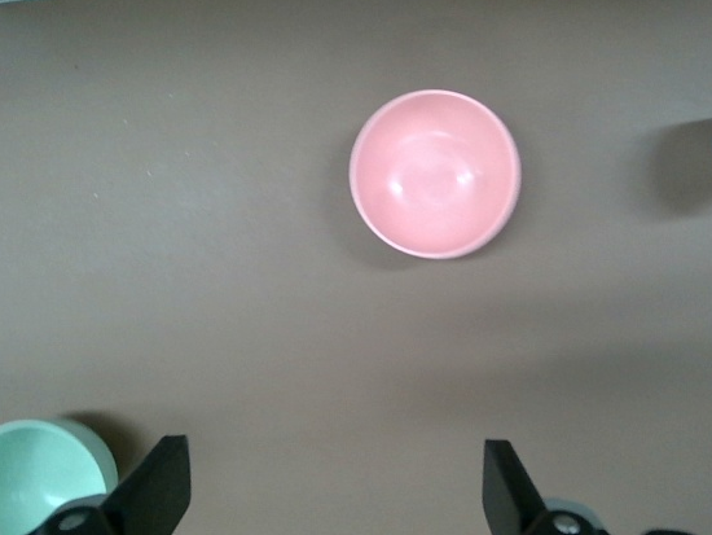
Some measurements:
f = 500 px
Prompt: Could you check which is nearer to the camera, point x=275, y=347 or point x=532, y=490?
A) point x=275, y=347
B) point x=532, y=490
Response: B)

Prompt: Find the distance between point x=356, y=393 and the camera.
A) 0.477 m
B) 0.854 m
Response: A)

Prompt: For this image, determine the depth of point x=426, y=114.
A) 0.425 m
B) 0.203 m
Response: A)

Prompt: What's the distance between point x=275, y=347 and point x=332, y=254?
A) 0.063 m
B) 0.022 m
C) 0.037 m
D) 0.105 m
Response: D)

